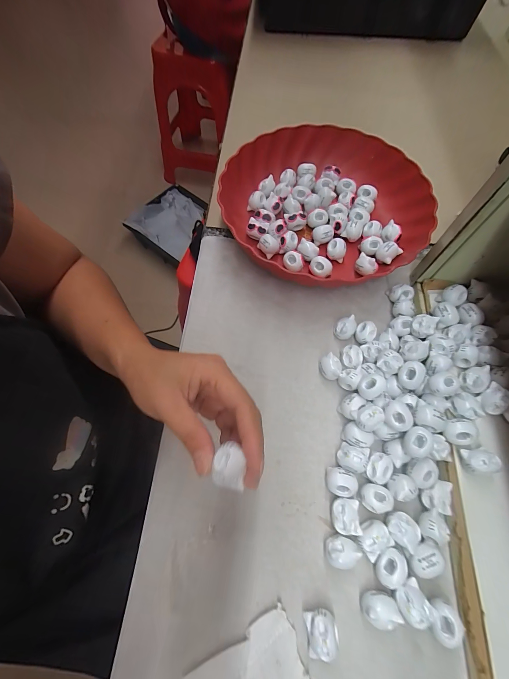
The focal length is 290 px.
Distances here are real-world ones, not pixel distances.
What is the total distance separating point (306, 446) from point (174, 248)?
112.6 cm

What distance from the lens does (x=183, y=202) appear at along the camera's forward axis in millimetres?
1300

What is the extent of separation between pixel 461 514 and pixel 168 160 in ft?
5.363

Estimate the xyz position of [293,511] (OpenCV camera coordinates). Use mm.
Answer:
(33, 146, 244)

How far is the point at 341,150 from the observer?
38.4cm

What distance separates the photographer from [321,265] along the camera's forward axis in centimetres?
32.4

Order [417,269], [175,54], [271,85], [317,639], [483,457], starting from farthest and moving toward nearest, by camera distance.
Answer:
[175,54] > [271,85] > [417,269] > [483,457] > [317,639]

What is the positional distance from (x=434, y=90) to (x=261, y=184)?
1.495ft

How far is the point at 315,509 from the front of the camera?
0.804ft

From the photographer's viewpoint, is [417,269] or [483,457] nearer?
[483,457]

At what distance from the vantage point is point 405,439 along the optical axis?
0.792 ft

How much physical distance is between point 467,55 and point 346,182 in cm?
43.7

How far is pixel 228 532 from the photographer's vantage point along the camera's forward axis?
0.236 m

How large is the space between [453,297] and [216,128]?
5.019 feet

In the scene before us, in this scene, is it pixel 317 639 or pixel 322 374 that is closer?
pixel 317 639

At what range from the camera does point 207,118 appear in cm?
141.8

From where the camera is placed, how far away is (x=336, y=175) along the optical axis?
1.254 feet

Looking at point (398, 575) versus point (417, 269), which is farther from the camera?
point (417, 269)

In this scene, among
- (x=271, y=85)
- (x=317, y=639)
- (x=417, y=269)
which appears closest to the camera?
(x=317, y=639)

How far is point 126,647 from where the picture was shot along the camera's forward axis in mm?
201

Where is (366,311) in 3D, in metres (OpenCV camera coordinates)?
(0.129, -0.033, 0.328)

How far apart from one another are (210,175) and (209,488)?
4.568 ft

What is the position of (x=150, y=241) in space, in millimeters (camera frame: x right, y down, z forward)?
(-432, -406, 1189)
